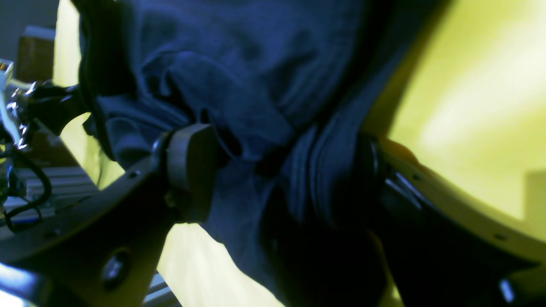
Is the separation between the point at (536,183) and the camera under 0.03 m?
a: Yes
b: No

b: No

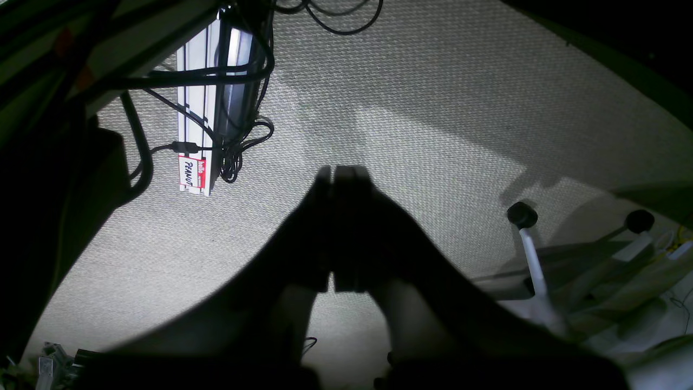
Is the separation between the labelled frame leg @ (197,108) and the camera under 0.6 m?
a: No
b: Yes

b: Yes

